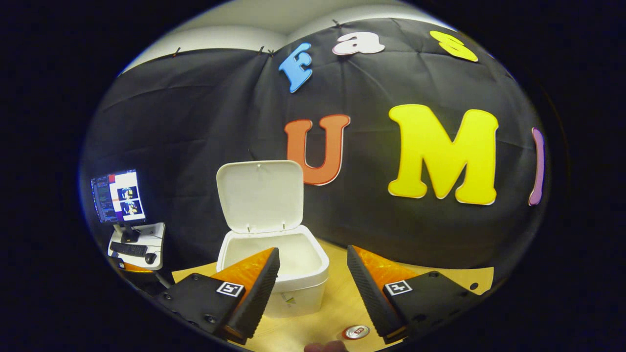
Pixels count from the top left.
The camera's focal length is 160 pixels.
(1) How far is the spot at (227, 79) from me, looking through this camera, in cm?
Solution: 67.5 cm
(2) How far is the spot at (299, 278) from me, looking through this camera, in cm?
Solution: 21.0 cm
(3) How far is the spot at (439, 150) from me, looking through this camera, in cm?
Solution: 32.1 cm
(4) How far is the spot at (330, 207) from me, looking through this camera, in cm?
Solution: 58.3 cm
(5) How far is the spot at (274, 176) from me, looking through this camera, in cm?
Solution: 33.0 cm
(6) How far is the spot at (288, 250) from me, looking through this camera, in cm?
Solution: 39.2 cm
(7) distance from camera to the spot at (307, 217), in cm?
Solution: 67.3 cm
